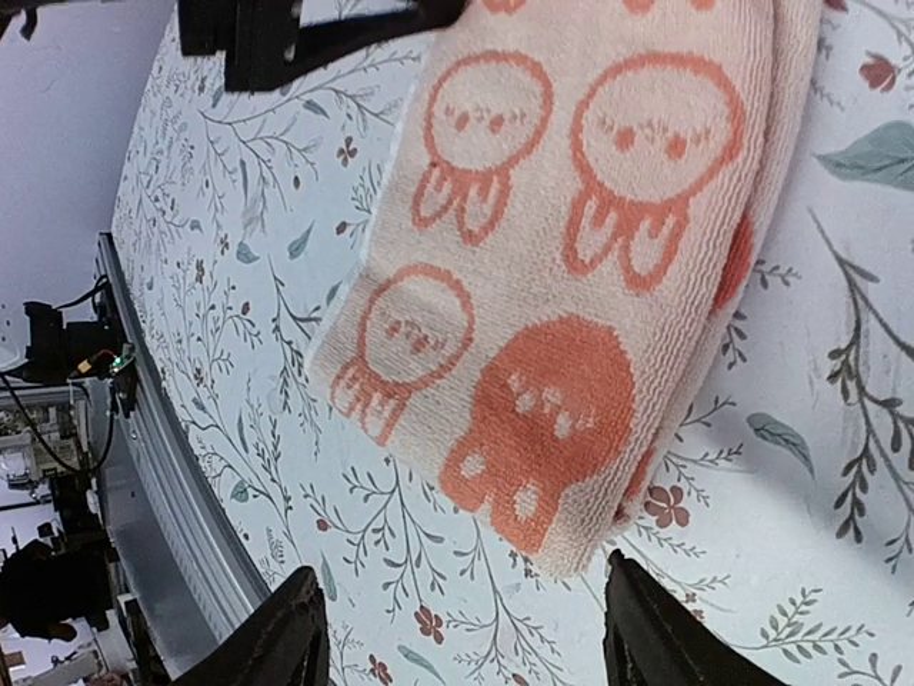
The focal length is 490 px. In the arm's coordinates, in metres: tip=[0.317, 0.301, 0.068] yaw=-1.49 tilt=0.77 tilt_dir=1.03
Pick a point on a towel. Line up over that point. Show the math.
Towel: at (547, 285)
Where the gripper would land: (545, 534)
Offset right in the image ≈ -0.008 m
Offset up in the image ≈ 0.066 m
Image right, in the arm's axes = (cos(yaw), sin(yaw)) = (cos(-1.49), sin(-1.49)) = (0.081, -0.997)
Image up, in the arm's axes = (-sin(yaw), cos(yaw)) = (0.997, 0.081)
Move = offset right * image right + offset up * image up = -0.008 * (0.081, -0.997) + 0.066 * (0.997, 0.081) = (0.065, 0.013) m
Goal = tip + move = (0.317, 0.301) + (0.065, 0.013) = (0.382, 0.314) m
Length of the move = sqrt(0.065^2 + 0.013^2) = 0.066 m
Lined up before the move (within 0.02 m)? 0.066 >= 0.02, so no
